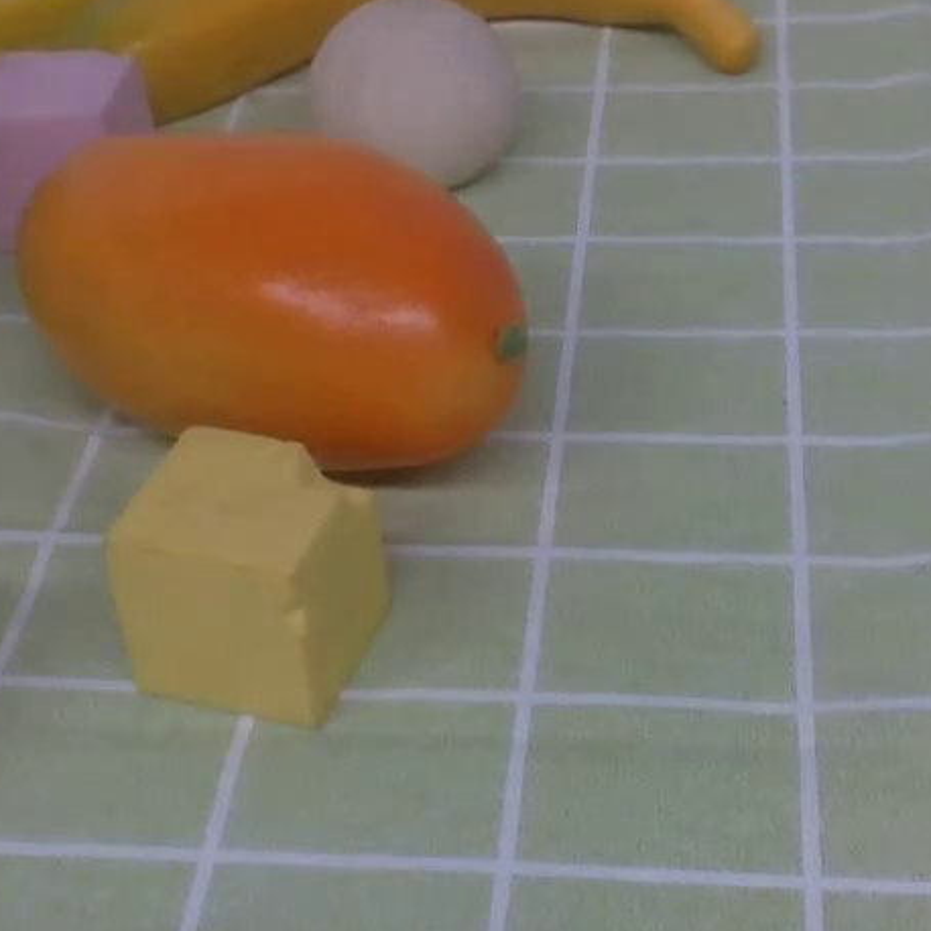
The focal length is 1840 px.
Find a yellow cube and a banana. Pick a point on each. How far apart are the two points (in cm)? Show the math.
Yellow cube: pixel (249, 555), depth ≈ 29.9 cm
Banana: pixel (222, 17), depth ≈ 48.6 cm
Offset across the image ≈ 15.9 cm
Depth offset = 48.6 − 29.9 = 18.7 cm
Total distance = √(offset across the image² + depth offset²) = √(15.9² + 18.7²) = 24.5 cm
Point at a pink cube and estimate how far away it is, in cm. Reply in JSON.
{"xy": [59, 98], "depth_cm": 42.2}
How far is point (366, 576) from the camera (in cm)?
32.5
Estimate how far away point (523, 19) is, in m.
0.522
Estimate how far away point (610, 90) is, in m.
0.489
